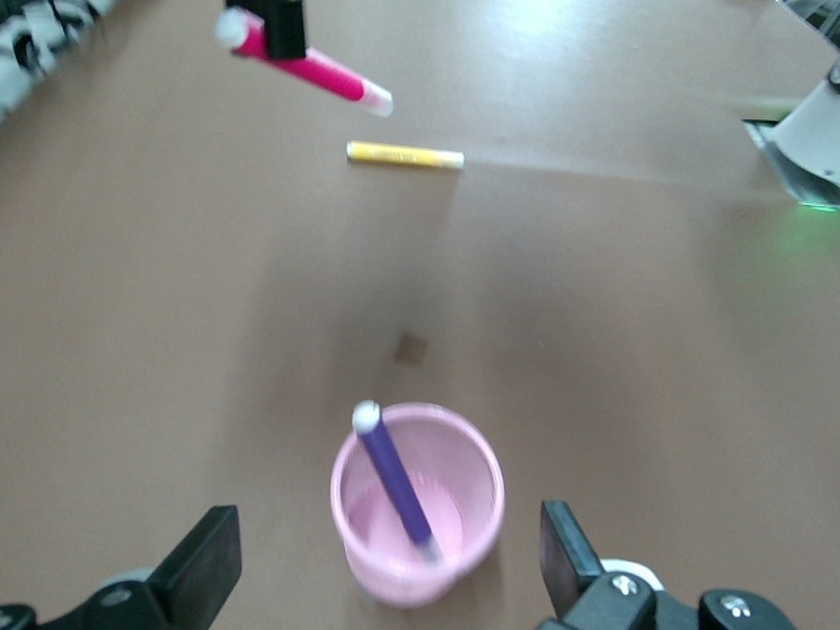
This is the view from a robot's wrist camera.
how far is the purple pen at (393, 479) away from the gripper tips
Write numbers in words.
Four inches.
